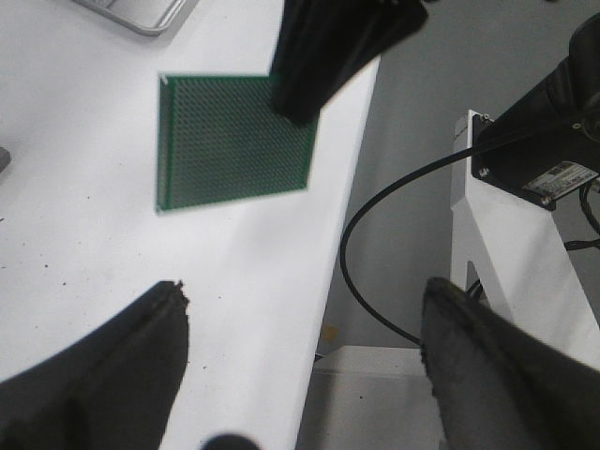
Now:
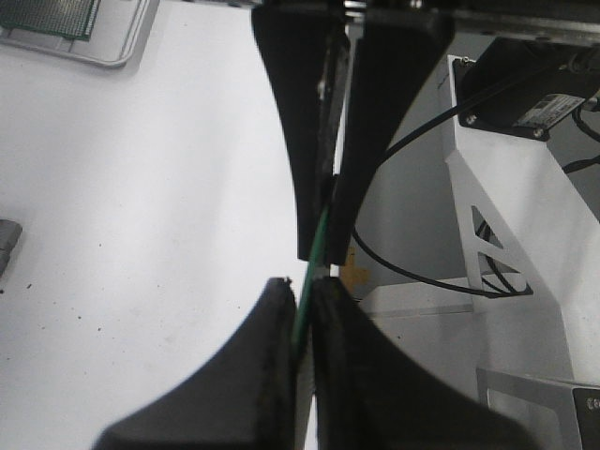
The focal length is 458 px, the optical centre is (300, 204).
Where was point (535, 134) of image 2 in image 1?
[543, 202]
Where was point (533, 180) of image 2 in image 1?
[534, 247]
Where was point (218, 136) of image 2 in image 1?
hidden
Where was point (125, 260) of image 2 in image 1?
[110, 219]
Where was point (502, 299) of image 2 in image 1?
hidden
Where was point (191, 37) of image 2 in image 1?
[229, 30]
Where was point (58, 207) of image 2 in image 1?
[54, 149]
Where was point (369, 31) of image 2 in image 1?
moved
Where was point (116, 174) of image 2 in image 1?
[123, 134]
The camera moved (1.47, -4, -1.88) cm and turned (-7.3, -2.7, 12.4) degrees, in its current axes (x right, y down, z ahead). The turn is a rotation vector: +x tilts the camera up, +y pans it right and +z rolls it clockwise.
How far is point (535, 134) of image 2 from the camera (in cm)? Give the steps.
In image 1: (543, 202)
Lens distortion: small
With the camera's turn undone = (543, 202) rotated by (7.3, 2.7, -12.4) degrees = (563, 86)
Parallax in y = 86 - 134 = -48 px
Pixels from centre = 86 - 204 = -118 px
Depth = (focal length × move down - pixels from centre × move ahead) / parallax = (458 × (-4) - (-118) × (-1.88)) / (-48) = (-1832 - 221.84) / (-48) = -2053.84 / (-48) = 42.8 cm
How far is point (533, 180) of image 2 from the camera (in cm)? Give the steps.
In image 1: (534, 247)
Lens distortion: small
With the camera's turn undone = (534, 247) rotated by (7.3, 2.7, -12.4) degrees = (560, 134)
Parallax in y = 134 - 180 = -46 px
Pixels from centre = 134 - 204 = -70 px
Depth = (focal length × move down - pixels from centre × move ahead) / parallax = (458 × (-4) - (-70) × (-1.88)) / (-46) = (-1832 - 131.6) / (-46) = -1963.6 / (-46) = 42.7 cm
